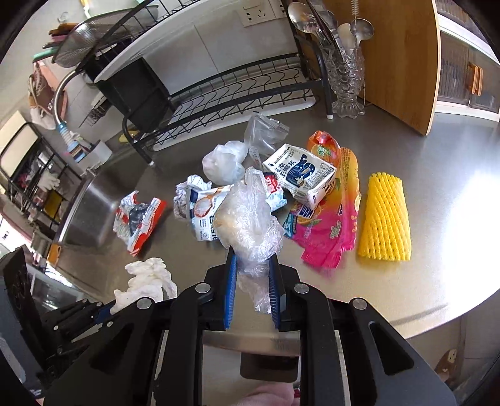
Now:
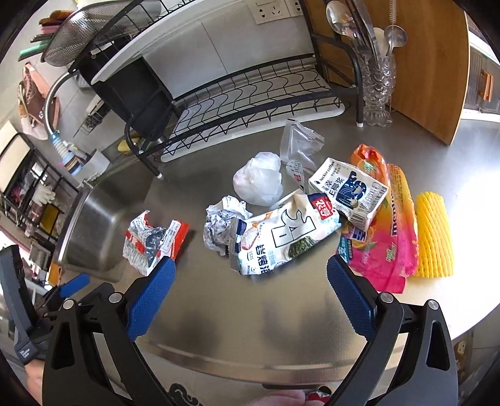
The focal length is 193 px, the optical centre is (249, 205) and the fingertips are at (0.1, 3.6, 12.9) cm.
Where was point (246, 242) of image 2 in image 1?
[199, 210]
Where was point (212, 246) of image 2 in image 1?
[180, 218]
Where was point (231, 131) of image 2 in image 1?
[210, 124]
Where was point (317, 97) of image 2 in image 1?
[281, 91]
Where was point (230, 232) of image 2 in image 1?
[187, 201]
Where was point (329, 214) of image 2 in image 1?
[273, 190]
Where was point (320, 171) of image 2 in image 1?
[275, 155]
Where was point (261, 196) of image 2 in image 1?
[223, 177]
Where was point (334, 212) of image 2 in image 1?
[278, 188]
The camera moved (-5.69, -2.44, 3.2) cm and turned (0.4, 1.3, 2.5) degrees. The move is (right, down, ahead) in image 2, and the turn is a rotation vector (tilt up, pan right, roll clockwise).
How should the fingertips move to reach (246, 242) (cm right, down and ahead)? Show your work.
Match in image 1: (199, 210)
Lens distortion: small
Corrected for the turn = (199, 210) rotated by (-0.4, -1.3, -2.5) degrees = (195, 214)
Shift in x = 195 − 246 = -51 px
Pixels from centre = 195 − 249 = -54 px
Depth = (focal length × move right − pixels from centre × move ahead) ÷ shift = (193 × (-5.69) − (-54) × 3.2) ÷ (-51) = (-1098.17 − (-172.8)) ÷ (-51) = -925.37 ÷ (-51) = 18.1 cm
Right of the camera = (x − centre x) × depth ÷ focal length = (246 − 249) × 18.1 ÷ 193 = -0.3 cm
Down from the camera = (y − centre y) × depth ÷ focal length = (242 − 205) × 18.1 ÷ 193 = 3.5 cm
Offset = (right, down, depth) − fingertips = (-0.3, 3.5, 18.1) − (0.1, 3.6, 12.9) = (-0.4, -0.1, 5.2) cm
Would the fingertips close on that exact spot? no
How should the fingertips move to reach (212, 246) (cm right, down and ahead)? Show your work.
Match in image 1: (180, 218)
Lens distortion: too large to triangulate
Depth by eye ≈ 21.8 cm
Right of the camera ≈ -4.3 cm
Down from the camera ≈ 4.9 cm
Offset = (right, down, depth) − fingertips = (-4.3, 4.9, 21.8) − (0.1, 3.6, 12.9) = (-4.4, 1.3, 8.9) cm
Would the fingertips close on that exact spot? no
